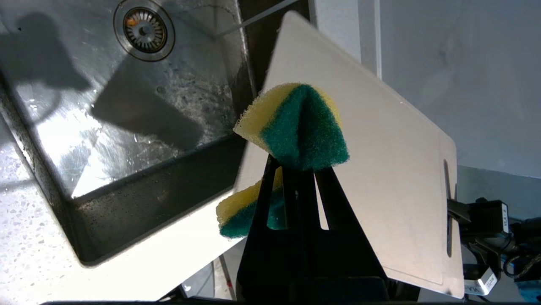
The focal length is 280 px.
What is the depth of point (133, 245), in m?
0.366
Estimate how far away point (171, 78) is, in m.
0.578
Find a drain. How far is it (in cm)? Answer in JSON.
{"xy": [143, 24], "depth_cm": 52.7}
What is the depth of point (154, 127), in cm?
56.7
